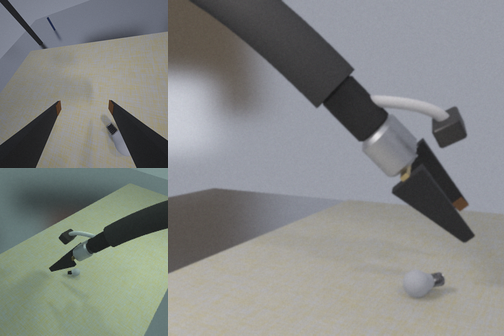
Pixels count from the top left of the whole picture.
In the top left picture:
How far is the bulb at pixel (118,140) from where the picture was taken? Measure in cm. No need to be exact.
12 cm
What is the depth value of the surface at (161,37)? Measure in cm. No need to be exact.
22 cm
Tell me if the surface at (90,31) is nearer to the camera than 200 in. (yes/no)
yes
